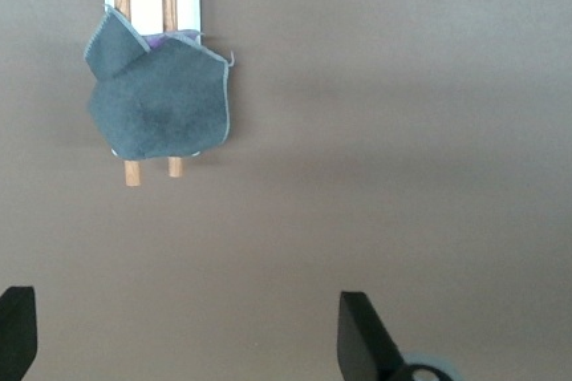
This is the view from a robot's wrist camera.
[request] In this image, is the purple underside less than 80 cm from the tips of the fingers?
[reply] yes
